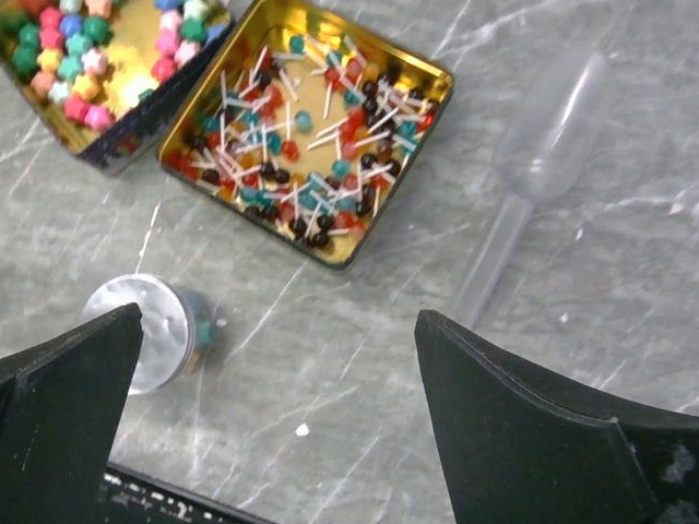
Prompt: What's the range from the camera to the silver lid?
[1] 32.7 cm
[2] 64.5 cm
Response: 1

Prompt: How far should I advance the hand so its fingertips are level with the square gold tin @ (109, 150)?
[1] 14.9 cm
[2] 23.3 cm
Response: 2

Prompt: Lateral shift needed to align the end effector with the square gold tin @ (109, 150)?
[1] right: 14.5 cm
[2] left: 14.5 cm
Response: 2

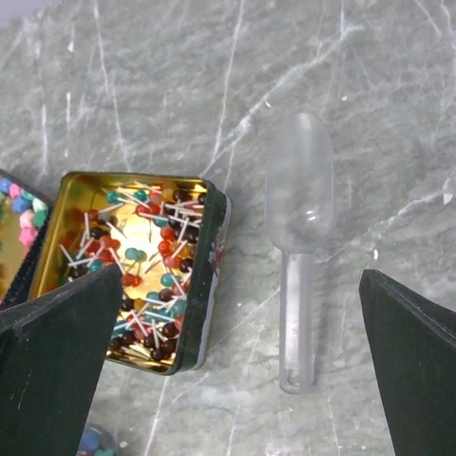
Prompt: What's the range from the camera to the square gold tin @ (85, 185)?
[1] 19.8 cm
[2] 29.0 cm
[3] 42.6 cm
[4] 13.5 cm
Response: 3

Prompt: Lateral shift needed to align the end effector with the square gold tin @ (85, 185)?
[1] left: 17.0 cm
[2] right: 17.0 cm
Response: 1

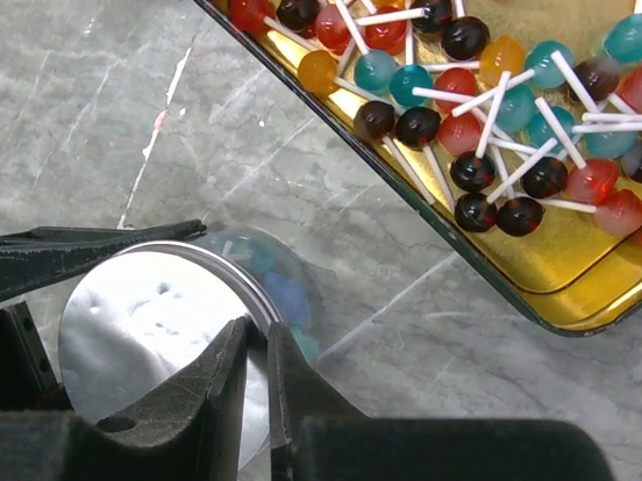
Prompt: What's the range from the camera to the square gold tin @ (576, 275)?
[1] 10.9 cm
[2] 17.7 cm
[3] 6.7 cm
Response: 2

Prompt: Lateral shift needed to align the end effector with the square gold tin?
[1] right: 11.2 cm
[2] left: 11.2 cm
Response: 1

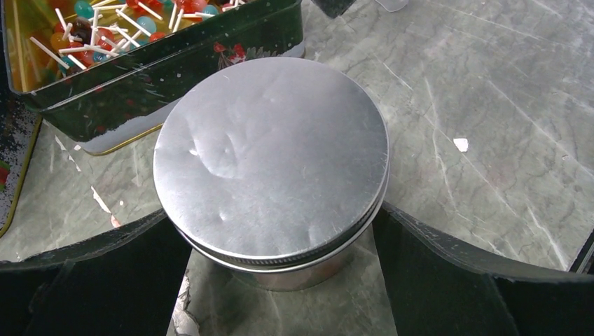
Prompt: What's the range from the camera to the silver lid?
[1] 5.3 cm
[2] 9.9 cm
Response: 2

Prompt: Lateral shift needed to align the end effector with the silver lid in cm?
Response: Left: 0.2 cm

